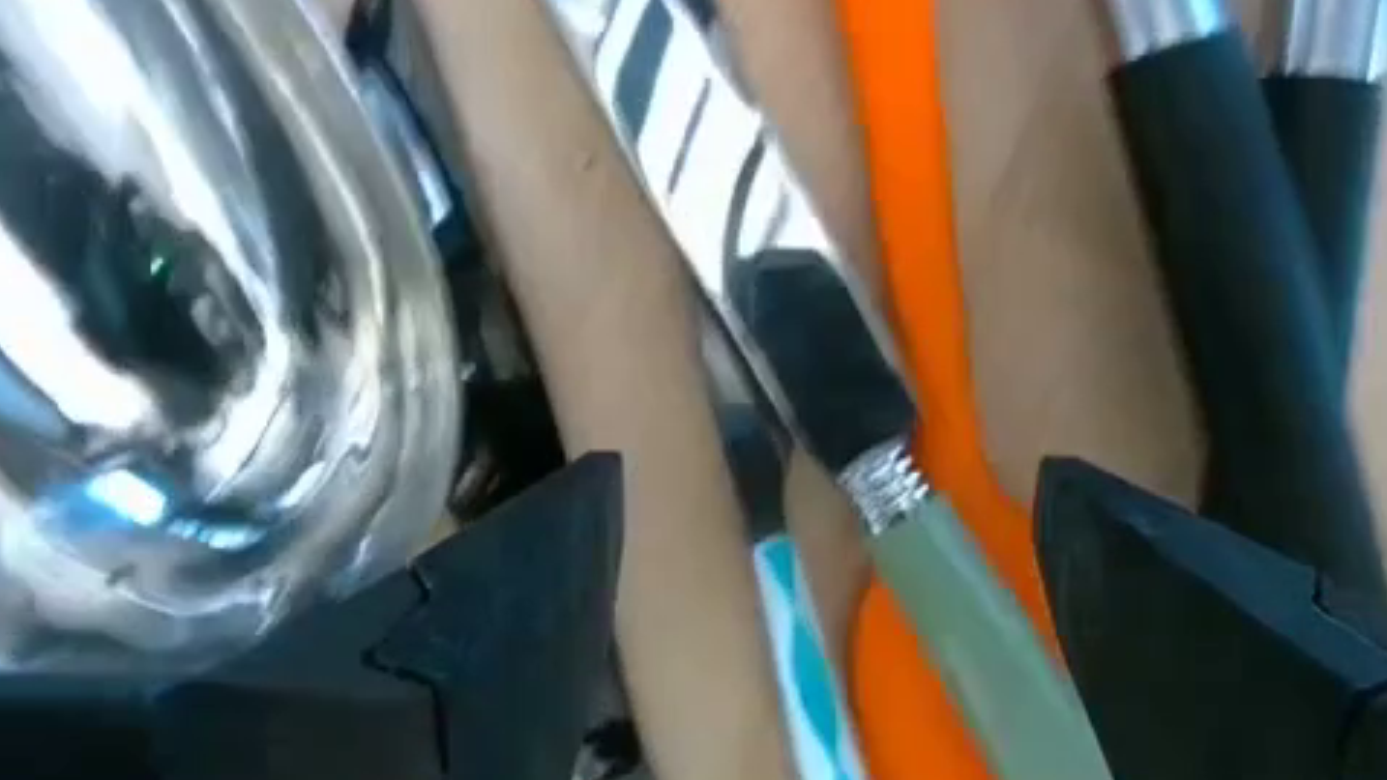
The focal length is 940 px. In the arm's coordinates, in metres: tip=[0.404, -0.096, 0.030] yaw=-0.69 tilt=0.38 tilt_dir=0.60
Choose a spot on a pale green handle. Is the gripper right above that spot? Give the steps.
Pale green handle: at (988, 653)
Where the gripper would land: (786, 462)
Gap right in the picture ≈ 0.029 m
Gap up in the picture ≈ -0.027 m
Picture right, in the arm's axes = (cos(yaw), sin(yaw)) = (cos(-0.69), sin(-0.69)) = (0.771, -0.637)
Picture up, in the arm's axes = (-sin(yaw), cos(yaw)) = (0.637, 0.771)
Move = gap right * picture right + gap up * picture up = 0.029 * (0.771, -0.637) + (-0.027) * (0.637, 0.771) = (0.005, -0.039) m
New position = tip + move = (0.404, -0.096) + (0.005, -0.039) = (0.409, -0.135) m
Distance to move = sqrt(0.005^2 + (-0.039)^2) = 0.039 m
Lined up (within 0.02 m)? 0.039 >= 0.02, so no
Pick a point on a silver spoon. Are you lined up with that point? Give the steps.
Silver spoon: at (94, 236)
Where the gripper would land: (786, 462)
Gap right in the picture ≈ -0.090 m
Gap up in the picture ≈ 0.032 m
Picture right, in the arm's axes = (cos(yaw), sin(yaw)) = (cos(-0.69), sin(-0.69)) = (0.771, -0.637)
Picture up, in the arm's axes = (-sin(yaw), cos(yaw)) = (0.637, 0.771)
Move = gap right * picture right + gap up * picture up = -0.090 * (0.771, -0.637) + 0.032 * (0.637, 0.771) = (-0.049, 0.082) m
New position = tip + move = (0.404, -0.096) + (-0.049, 0.082) = (0.355, -0.014) m
Distance to move = sqrt((-0.049)^2 + 0.082^2) = 0.096 m
Lined up (within 0.02 m)? 0.096 >= 0.02, so no
